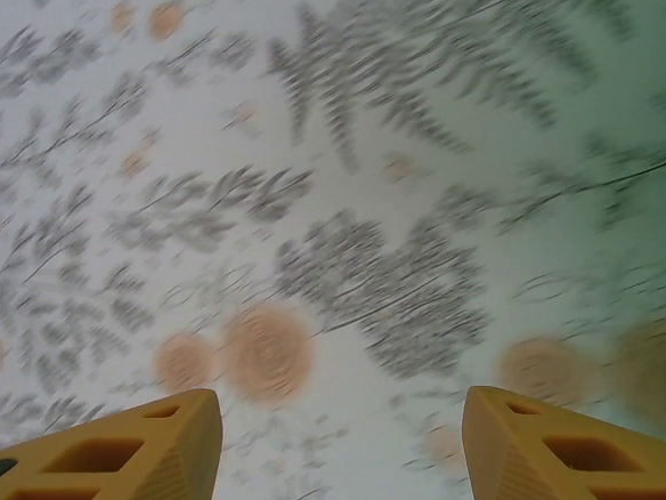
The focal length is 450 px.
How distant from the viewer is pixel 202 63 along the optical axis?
20.5 centimetres

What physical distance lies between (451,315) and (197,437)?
0.352 ft

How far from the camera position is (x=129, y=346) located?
21.1 cm

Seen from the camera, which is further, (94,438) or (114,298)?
(114,298)

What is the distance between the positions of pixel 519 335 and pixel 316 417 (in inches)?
3.31

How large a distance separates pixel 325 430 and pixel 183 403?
107 mm

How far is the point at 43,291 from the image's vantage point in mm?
231

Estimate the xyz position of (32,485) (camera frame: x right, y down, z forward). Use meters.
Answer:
(-0.040, 0.031, 0.060)

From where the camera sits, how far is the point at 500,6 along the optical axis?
0.163 metres

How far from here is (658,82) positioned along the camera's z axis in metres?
0.145

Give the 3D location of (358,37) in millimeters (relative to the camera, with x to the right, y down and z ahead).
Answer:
(10, -86, 181)

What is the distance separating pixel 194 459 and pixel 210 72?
0.569 ft

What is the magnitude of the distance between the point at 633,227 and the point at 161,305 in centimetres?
19.1

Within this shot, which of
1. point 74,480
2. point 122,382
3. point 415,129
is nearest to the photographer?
point 74,480

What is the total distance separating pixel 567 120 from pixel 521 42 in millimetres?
33

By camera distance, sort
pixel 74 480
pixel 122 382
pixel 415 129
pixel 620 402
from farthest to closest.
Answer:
pixel 122 382 > pixel 415 129 > pixel 620 402 > pixel 74 480

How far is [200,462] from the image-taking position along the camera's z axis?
0.083m

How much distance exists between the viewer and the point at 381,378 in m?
0.172

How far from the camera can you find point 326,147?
7.21 inches

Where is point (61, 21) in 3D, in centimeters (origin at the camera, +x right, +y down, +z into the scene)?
(-14.3, -12.0, 23.5)

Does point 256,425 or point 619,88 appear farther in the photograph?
point 256,425

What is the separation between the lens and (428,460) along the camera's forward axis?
0.540ft

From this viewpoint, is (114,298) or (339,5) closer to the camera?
(339,5)
